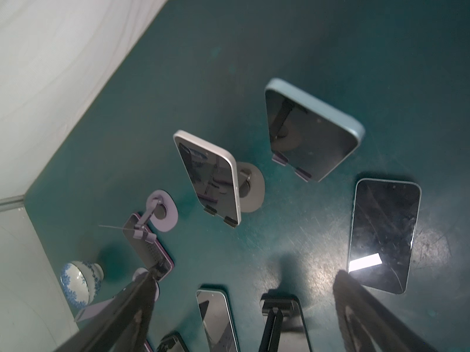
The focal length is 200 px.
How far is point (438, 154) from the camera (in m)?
0.240
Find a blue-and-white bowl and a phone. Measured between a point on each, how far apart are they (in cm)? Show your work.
Blue-and-white bowl: at (80, 274), depth: about 50.5 cm
Phone: at (386, 201), depth: about 26.4 cm
Gap in the image plane: about 64.0 cm
Depth gap = 50.5 - 26.4 = 24.1 cm
Distance = sqrt(gap in the image plane^2 + depth gap^2) = sqrt(64.0^2 + 24.1^2) = 68.4 cm
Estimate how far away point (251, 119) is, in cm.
33.2
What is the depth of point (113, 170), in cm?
49.1
